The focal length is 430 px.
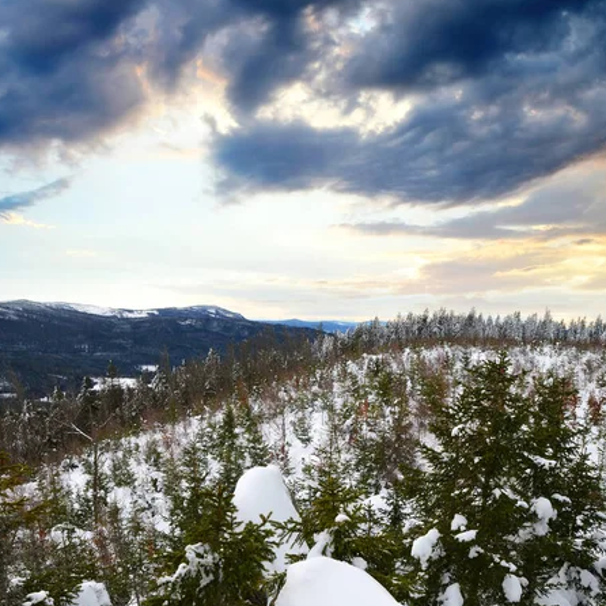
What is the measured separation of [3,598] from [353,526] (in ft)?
21.6

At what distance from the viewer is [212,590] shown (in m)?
5.85

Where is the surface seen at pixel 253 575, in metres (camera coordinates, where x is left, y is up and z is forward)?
(0.68, -3.77, 5.88)

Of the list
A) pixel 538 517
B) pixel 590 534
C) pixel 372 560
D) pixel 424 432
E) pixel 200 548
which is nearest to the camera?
pixel 200 548

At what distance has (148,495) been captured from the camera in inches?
1341

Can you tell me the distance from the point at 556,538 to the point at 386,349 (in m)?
58.5

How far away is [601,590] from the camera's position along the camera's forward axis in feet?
42.1

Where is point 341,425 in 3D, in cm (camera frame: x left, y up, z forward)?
(-321, -1030, 3541)

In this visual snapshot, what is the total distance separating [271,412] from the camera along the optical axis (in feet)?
159

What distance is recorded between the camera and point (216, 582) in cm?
588

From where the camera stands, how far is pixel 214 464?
127 feet

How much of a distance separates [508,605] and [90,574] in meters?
10.7

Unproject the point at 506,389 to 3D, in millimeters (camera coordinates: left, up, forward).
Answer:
(-4894, -2116, 10291)

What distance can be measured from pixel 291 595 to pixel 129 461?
41534 mm

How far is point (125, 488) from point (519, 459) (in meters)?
35.8

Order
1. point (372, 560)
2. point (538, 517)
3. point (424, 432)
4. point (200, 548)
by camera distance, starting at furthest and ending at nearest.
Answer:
point (424, 432)
point (538, 517)
point (372, 560)
point (200, 548)

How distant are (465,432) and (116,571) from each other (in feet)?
49.0

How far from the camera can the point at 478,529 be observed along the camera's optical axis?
9.54 metres

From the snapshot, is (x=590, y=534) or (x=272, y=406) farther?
(x=272, y=406)

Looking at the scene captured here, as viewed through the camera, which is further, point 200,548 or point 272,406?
point 272,406

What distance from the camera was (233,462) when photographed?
82.0 ft

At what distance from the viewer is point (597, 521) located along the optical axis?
12496 millimetres

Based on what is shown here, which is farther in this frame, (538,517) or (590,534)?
(590,534)
